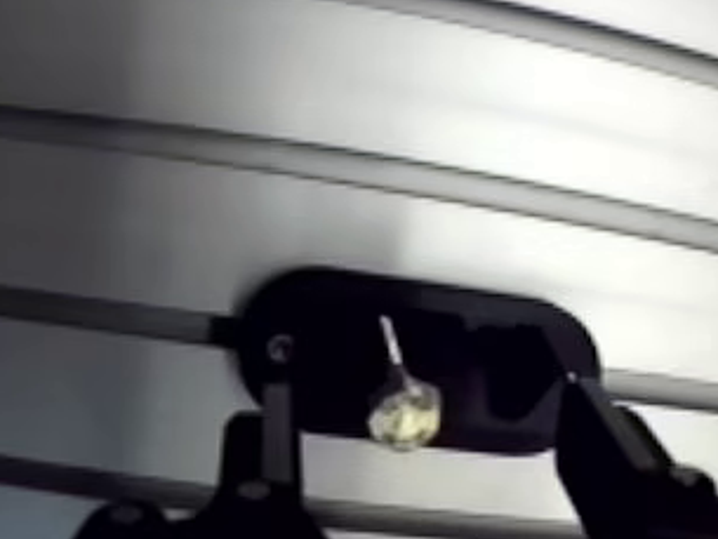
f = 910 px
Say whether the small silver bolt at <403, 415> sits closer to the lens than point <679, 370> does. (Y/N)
Y

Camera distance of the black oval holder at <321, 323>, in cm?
24.1 centimetres

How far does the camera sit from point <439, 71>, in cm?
24.7 centimetres

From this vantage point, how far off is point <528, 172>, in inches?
10.0 inches

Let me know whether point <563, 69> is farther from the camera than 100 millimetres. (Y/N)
Y

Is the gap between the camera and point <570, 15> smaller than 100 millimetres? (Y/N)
N

